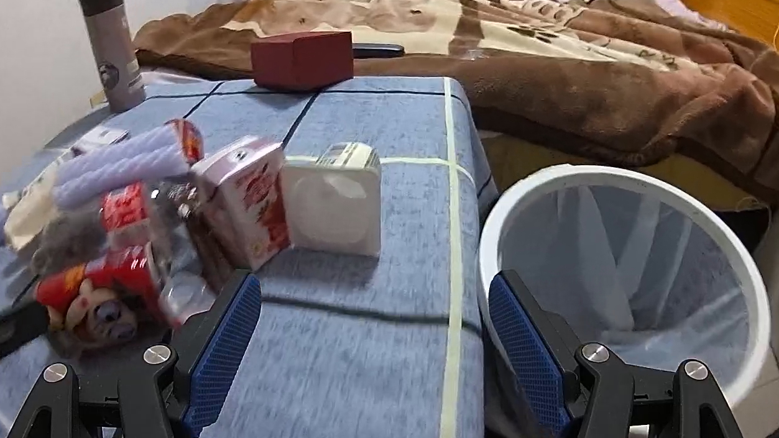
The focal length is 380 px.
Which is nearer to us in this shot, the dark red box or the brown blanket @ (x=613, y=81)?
The dark red box.
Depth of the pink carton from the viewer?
Roughly 201 mm.
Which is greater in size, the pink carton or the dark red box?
The dark red box.
